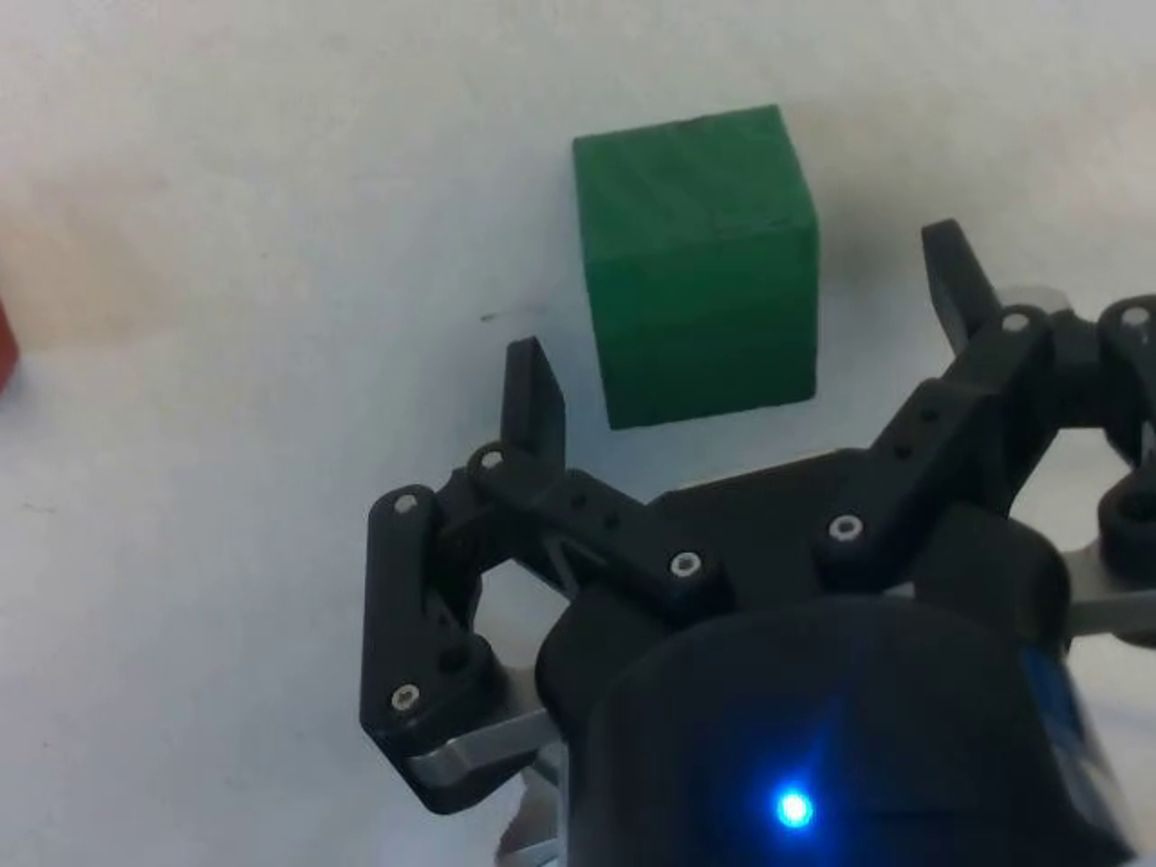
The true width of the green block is five centimetres.
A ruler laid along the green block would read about seven centimetres.
